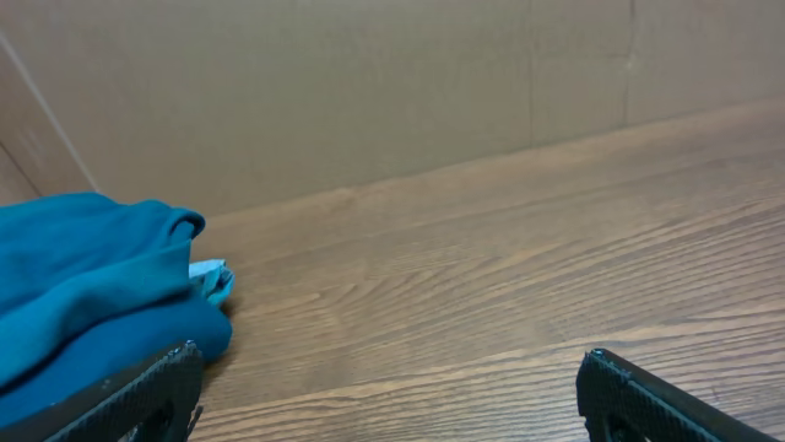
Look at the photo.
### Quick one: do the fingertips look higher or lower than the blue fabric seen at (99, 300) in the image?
lower

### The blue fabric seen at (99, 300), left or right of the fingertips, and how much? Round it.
19 centimeters left

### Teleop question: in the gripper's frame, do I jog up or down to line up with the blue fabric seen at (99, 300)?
down

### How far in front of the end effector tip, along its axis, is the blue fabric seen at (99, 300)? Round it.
14 centimeters

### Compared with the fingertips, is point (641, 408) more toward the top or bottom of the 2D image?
bottom

